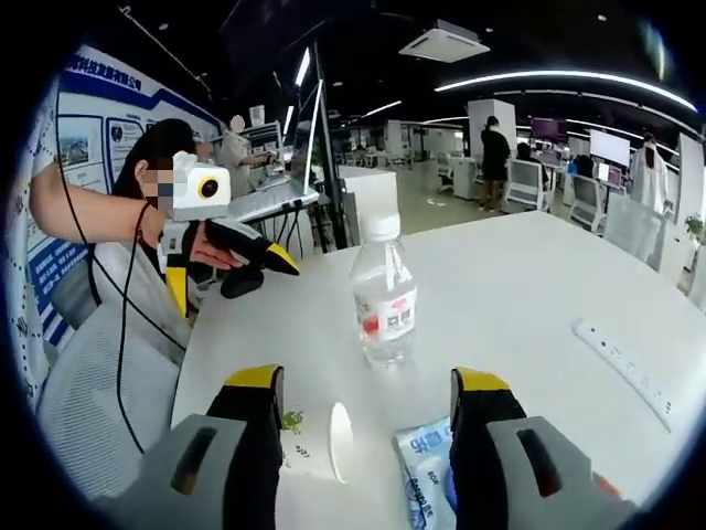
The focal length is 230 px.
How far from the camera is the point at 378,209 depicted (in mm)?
1963

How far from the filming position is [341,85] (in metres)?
3.76

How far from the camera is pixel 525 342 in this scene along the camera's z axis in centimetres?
25.0

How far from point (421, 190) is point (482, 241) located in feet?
13.59

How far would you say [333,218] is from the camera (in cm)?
64.5

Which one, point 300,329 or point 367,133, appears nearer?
point 300,329

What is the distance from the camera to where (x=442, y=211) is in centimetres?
318.3

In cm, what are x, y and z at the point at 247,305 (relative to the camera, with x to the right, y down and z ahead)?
(-21.8, 6.8, 39.2)

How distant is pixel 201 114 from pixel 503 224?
15.449 feet

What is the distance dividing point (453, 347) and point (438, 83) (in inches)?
214.48

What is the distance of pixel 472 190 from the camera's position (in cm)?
348.7

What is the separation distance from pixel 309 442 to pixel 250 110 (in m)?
4.93

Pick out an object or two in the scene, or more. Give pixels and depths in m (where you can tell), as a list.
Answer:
- blue packet (429, 474)
- white power strip (623, 367)
- cup (312, 440): 0.131 m

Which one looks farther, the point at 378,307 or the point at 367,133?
the point at 367,133

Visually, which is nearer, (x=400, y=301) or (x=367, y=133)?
(x=400, y=301)

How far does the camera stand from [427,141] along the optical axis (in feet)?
14.92

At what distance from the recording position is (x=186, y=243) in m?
0.20

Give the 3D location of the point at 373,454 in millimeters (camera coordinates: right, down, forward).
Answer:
(8, 172, 165)
